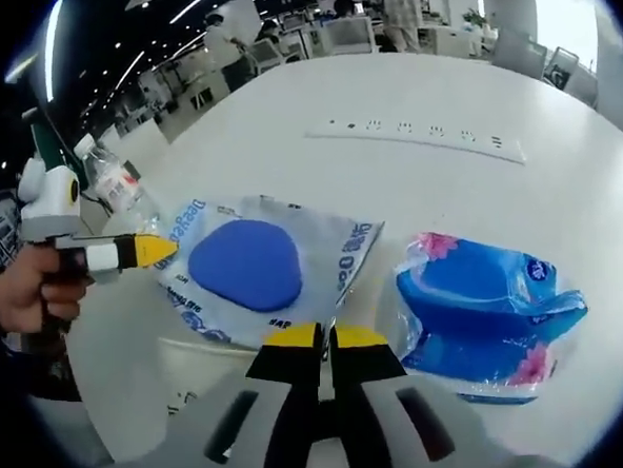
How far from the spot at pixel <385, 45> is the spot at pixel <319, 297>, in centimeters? 230 centimetres
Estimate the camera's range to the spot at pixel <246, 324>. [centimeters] 15 centimetres
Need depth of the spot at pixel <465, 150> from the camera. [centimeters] 19 centimetres
